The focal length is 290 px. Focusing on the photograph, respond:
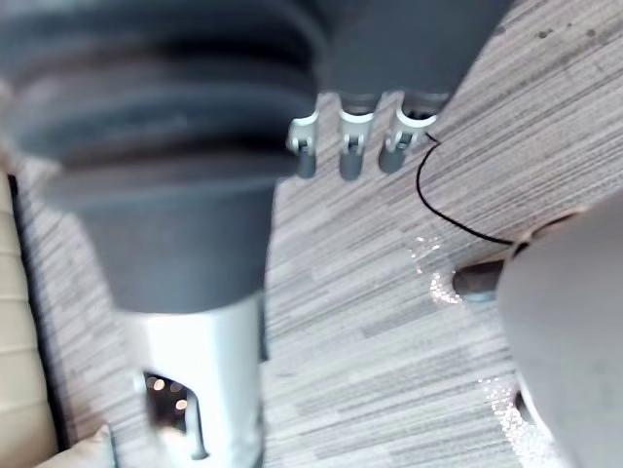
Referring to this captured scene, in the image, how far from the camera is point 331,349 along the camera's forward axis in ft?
2.069

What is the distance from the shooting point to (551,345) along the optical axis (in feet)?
0.589

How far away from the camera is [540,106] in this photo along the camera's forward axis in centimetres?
47.0

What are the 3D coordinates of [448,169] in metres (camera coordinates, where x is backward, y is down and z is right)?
(-0.531, -0.138, 0.261)

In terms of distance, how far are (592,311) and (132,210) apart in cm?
21.2

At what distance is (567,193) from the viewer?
45.1 centimetres

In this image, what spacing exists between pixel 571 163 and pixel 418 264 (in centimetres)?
28.0

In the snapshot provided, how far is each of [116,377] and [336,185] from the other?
0.907 m

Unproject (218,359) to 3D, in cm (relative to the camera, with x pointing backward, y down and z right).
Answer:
(-6.3, 2.5, -1.9)

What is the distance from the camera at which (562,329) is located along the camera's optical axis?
0.564 ft

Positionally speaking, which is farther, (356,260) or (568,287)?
(356,260)

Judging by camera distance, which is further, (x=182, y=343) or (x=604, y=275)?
(x=604, y=275)

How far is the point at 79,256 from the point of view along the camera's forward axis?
3.504ft

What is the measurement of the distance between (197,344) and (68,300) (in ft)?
4.365

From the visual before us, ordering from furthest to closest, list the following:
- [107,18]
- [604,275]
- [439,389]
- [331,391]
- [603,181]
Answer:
[331,391] → [439,389] → [603,181] → [604,275] → [107,18]

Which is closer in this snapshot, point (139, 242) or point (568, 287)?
point (139, 242)

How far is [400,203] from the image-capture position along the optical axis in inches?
22.87

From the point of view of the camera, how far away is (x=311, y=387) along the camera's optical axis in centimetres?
64.5

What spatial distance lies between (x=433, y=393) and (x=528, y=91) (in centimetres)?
54.8

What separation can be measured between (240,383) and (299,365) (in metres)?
0.632

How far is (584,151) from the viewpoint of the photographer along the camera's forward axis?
0.443 m

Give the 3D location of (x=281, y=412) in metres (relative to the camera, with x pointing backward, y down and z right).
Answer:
(-0.672, 0.385, -0.051)

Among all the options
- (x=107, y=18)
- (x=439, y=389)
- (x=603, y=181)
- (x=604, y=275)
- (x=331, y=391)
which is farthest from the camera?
(x=331, y=391)
